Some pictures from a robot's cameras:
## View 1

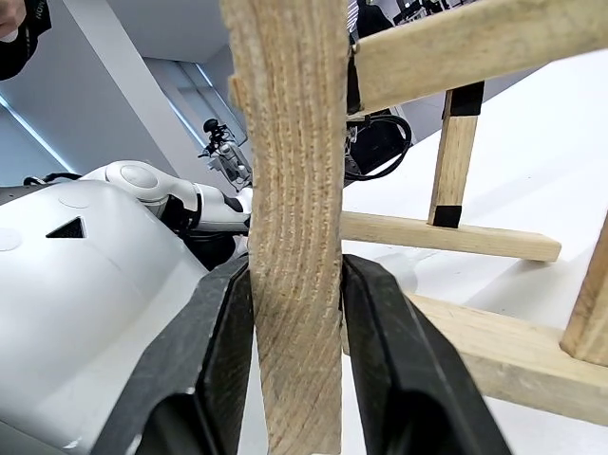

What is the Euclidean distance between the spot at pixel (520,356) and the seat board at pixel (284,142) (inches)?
about 4.8 inches

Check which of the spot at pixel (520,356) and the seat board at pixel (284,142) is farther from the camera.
the spot at pixel (520,356)

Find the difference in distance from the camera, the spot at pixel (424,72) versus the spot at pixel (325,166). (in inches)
about 1.4 inches

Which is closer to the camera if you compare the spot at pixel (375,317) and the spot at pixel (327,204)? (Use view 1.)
the spot at pixel (375,317)

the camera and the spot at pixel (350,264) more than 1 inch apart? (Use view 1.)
yep

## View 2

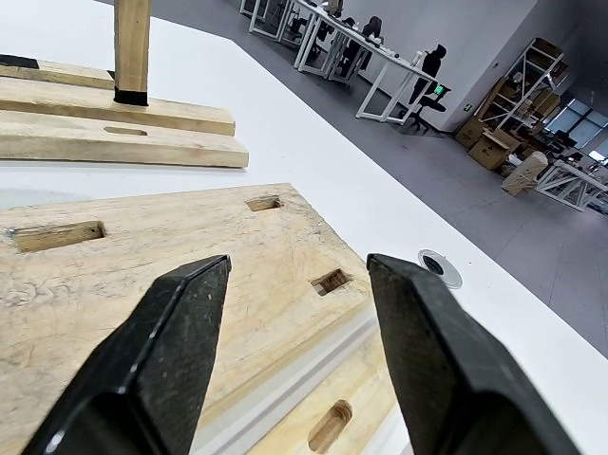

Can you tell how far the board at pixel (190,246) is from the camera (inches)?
about 7.0 inches

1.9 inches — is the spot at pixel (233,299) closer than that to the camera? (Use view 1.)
nope

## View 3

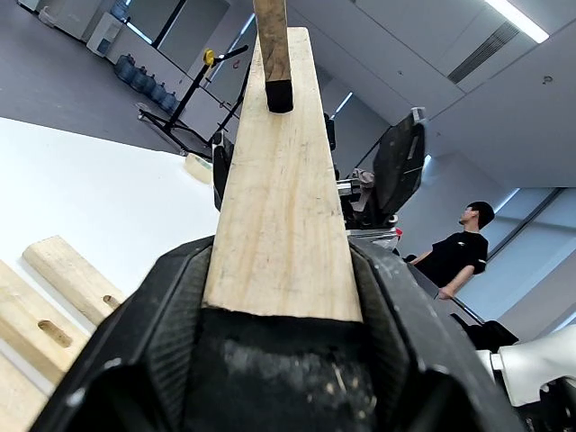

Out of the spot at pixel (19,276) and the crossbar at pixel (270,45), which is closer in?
the crossbar at pixel (270,45)

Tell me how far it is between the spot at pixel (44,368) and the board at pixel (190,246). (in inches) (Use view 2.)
about 3.5 inches

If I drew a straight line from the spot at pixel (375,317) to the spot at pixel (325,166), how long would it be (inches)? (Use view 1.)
about 1.7 inches

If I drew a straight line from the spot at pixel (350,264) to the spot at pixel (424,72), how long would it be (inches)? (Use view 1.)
about 3.5 inches

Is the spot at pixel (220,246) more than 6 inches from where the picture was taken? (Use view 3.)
nope

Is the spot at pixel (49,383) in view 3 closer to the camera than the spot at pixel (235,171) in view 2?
yep

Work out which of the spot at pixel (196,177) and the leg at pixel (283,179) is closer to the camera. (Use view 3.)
the leg at pixel (283,179)

